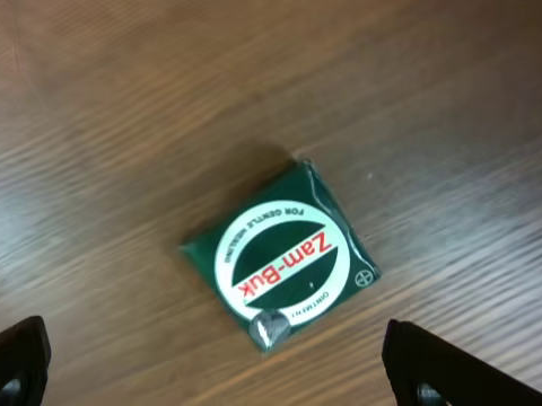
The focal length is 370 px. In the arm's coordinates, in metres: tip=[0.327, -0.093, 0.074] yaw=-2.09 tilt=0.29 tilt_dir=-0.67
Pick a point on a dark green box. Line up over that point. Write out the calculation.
Dark green box: pixel (282, 263)
Going straight down, the gripper lands at: (219, 263)
Offset right in the picture ≈ 0.026 m
Offset up in the picture ≈ 0.001 m
Picture right, in the arm's axes = (cos(yaw), sin(yaw)) = (cos(-2.09), sin(-2.09)) = (-0.496, -0.868)
Picture up, in the arm's axes = (-sin(yaw), cos(yaw)) = (0.868, -0.496)
Move = offset right · picture right + offset up · picture up = 0.026 · (-0.496, -0.868) + 0.001 · (0.868, -0.496) = (-0.012, -0.023) m
Goal = tip + move = (0.327, -0.093) + (-0.012, -0.023) = (0.315, -0.116) m
Length of the move = √((-0.012)² + (-0.023)²) = 0.026 m
Lined up before the move (within 0.02 m)? 0.026 ≥ 0.02, so no
